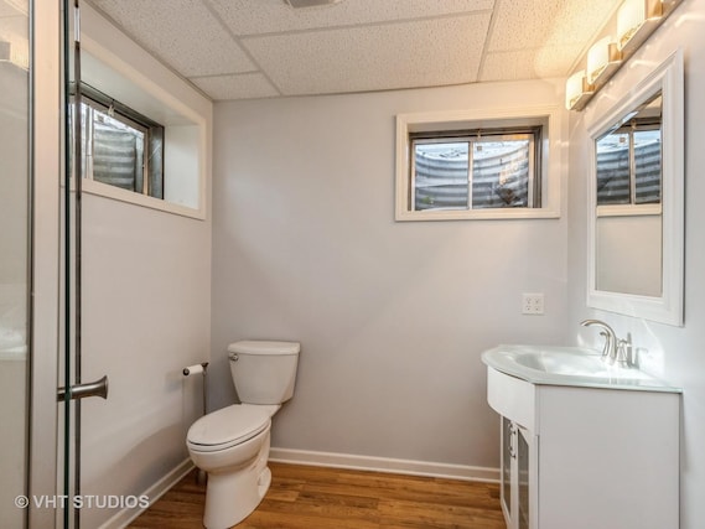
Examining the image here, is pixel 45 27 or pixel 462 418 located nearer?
pixel 45 27

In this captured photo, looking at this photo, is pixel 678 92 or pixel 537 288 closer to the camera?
pixel 678 92

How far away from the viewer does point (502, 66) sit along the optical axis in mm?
1798

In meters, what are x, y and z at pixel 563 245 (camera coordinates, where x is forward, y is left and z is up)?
(1.88, -1.20, 0.11)

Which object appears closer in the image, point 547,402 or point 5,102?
point 5,102

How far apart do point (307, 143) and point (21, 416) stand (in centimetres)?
191

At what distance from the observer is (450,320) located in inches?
78.8

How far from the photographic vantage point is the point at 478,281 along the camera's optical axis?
197cm

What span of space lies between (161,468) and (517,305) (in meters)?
2.18

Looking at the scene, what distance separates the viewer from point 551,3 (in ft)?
4.47

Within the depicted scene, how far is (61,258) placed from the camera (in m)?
0.66

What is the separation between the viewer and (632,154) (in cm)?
125

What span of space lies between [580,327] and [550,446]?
838 mm

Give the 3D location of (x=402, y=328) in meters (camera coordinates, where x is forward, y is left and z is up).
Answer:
(2.06, -0.31, -0.39)

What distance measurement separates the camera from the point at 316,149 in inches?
85.9

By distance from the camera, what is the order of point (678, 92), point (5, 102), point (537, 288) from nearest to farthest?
point (5, 102), point (678, 92), point (537, 288)

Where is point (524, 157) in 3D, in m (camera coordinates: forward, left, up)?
(2.09, -1.09, 0.67)

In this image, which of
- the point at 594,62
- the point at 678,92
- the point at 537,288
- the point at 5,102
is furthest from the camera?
the point at 537,288

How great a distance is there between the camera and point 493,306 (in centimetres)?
195

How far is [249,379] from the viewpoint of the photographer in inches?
81.2

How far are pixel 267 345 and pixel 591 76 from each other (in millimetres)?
2166

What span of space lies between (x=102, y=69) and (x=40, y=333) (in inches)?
60.9

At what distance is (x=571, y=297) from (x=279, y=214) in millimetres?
1800
